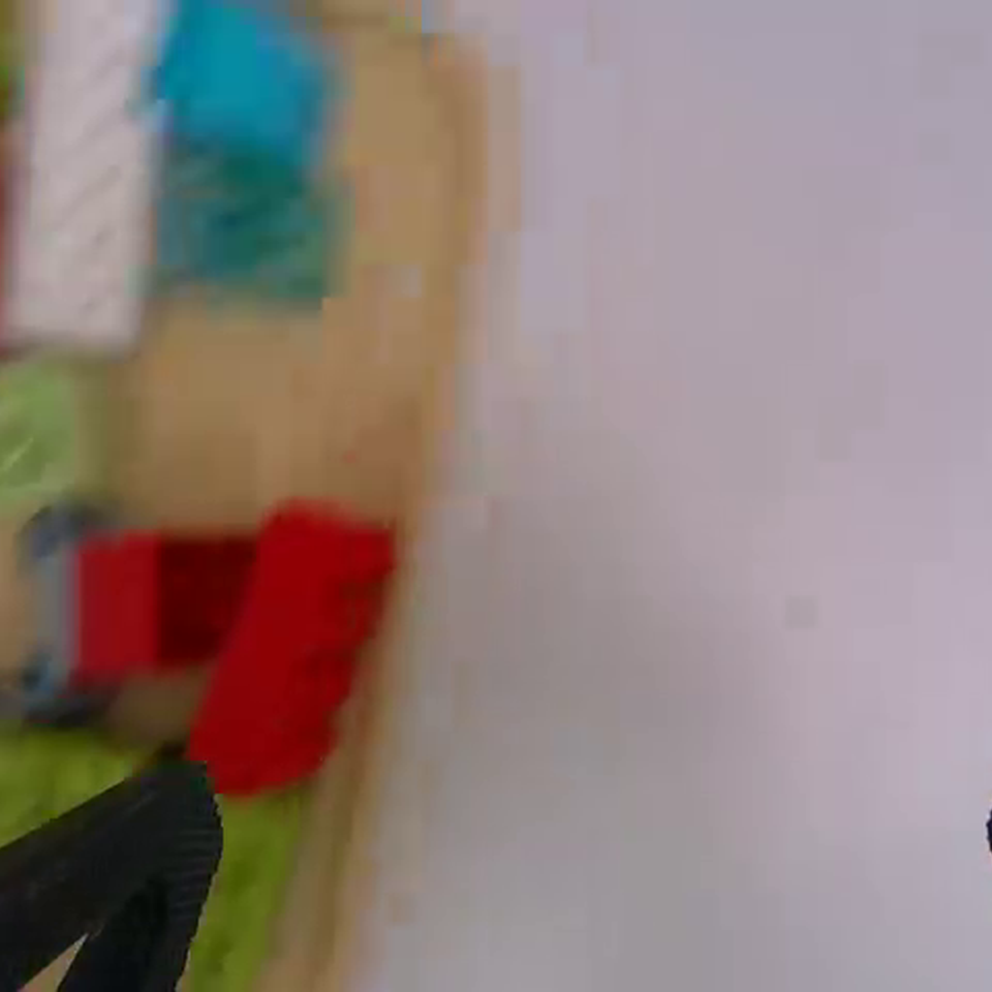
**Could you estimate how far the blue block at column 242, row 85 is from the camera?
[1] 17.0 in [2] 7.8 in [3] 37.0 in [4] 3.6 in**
[2]

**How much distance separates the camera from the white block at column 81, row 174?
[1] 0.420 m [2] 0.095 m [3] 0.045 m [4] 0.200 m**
[4]

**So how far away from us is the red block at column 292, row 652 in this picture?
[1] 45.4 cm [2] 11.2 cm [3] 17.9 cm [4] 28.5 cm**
[3]

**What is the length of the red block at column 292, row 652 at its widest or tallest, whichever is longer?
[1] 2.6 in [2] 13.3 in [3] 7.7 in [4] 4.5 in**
[1]

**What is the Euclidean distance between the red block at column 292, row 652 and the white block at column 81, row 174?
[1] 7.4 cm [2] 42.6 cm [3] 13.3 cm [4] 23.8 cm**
[3]

